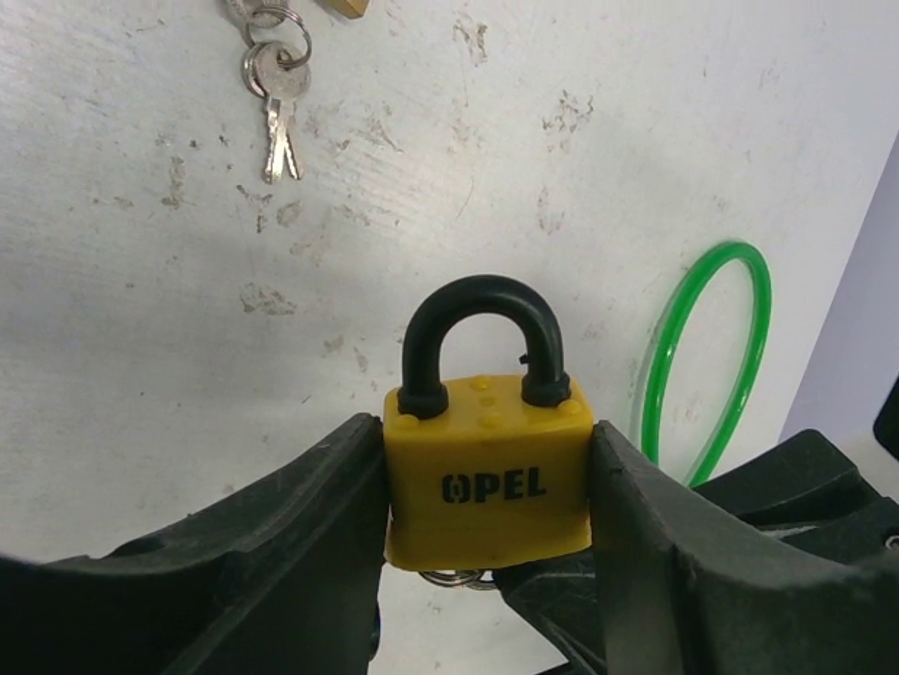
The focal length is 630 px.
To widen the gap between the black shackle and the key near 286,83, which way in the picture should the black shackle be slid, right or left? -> Right.
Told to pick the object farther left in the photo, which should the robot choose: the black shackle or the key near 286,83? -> The key.
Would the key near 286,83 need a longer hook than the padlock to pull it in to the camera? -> Yes.
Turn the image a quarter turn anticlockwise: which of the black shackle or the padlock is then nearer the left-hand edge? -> The black shackle.
